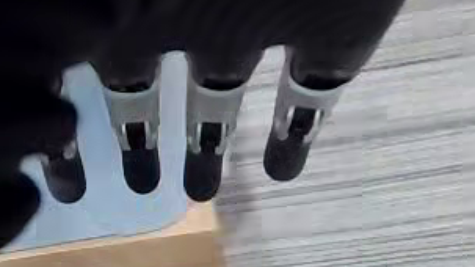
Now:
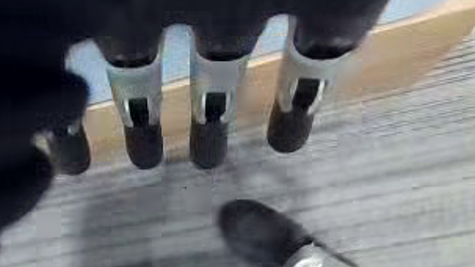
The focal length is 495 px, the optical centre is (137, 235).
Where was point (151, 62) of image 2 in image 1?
on the gripper
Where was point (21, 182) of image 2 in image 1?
on the gripper
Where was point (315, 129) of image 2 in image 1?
out of view
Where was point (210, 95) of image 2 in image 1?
on the gripper
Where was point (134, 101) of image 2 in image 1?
on the gripper
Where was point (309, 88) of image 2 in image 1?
on the gripper
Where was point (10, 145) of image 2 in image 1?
on the gripper
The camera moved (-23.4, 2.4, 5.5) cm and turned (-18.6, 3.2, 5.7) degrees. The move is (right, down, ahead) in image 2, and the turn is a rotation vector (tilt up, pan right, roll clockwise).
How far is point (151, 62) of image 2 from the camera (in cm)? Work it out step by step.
Match in image 1: it moves with the camera, so can't triangulate
Depth ≈ 12.0 cm
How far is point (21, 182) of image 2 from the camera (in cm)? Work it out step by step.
Match in image 1: it moves with the camera, so can't triangulate
Depth ≈ 6.6 cm
